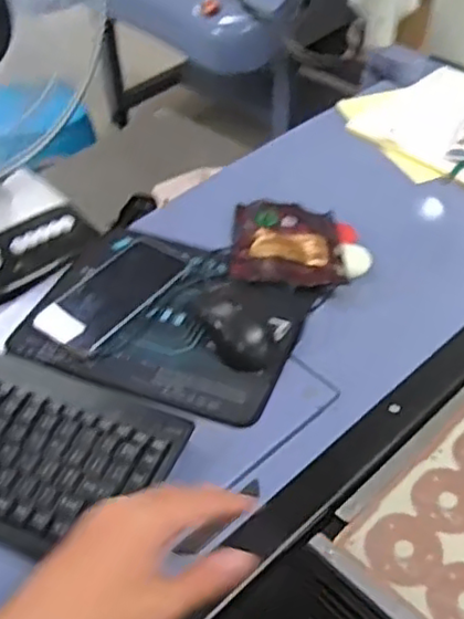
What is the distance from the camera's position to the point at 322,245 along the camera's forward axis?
0.776 meters

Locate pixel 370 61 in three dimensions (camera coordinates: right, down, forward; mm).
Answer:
(210, -372, 1072)

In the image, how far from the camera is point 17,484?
0.551m

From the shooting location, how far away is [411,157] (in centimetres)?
88.0

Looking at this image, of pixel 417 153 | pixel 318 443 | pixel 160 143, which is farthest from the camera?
pixel 160 143

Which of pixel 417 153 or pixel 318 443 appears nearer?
pixel 318 443

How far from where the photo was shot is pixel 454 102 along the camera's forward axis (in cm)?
96.7

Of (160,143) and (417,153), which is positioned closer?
(417,153)

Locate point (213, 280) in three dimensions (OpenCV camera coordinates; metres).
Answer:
(-0.017, -0.030, 0.735)

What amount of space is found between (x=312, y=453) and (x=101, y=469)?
174 millimetres

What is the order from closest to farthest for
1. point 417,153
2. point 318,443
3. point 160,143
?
1. point 318,443
2. point 417,153
3. point 160,143

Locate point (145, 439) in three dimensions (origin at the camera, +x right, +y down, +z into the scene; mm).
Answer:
(-69, 105, 575)

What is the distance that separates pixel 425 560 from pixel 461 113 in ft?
2.081

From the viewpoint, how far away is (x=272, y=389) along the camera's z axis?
641 millimetres

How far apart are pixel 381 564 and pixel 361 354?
0.686 ft

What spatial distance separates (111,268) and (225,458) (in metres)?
0.262

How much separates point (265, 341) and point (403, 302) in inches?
6.30

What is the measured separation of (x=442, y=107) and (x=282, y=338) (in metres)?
0.475

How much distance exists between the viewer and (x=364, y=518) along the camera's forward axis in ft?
1.803

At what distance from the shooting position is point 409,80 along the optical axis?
1.031m

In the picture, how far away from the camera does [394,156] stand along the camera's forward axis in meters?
0.889

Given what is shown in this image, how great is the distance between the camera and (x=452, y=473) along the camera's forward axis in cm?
57.4
